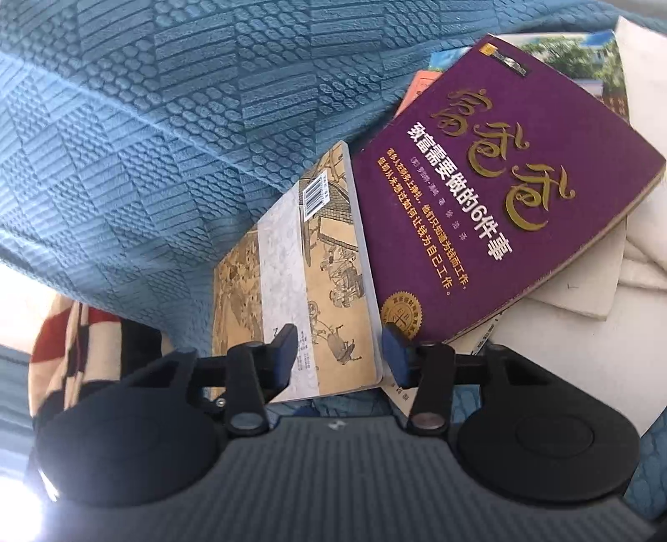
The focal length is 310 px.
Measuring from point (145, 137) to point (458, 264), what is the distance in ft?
0.92

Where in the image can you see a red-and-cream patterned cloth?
(63, 334)

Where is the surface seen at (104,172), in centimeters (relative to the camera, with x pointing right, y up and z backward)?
(-24.5, 9.0, -24.4)

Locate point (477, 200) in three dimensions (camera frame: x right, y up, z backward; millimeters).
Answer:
(67, 28, -133)

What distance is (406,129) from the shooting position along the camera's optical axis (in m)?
0.18

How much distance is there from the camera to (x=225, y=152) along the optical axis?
23.7 centimetres

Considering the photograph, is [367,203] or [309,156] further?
[309,156]

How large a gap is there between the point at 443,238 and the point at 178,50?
22.5 cm

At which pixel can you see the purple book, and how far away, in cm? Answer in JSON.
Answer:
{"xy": [500, 188], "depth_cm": 12.6}

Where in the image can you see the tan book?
[334, 271]

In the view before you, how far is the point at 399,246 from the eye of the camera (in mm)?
161

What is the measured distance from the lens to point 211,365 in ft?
0.26

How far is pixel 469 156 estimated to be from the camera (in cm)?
14.2

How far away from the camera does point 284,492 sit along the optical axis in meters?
0.04

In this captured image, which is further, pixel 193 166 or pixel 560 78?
pixel 193 166

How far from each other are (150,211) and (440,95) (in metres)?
0.31

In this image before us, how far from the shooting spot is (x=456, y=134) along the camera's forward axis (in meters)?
0.15

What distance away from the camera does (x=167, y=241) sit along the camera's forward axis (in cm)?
34.0

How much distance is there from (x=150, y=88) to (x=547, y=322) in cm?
29.9

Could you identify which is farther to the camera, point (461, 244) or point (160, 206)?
point (160, 206)
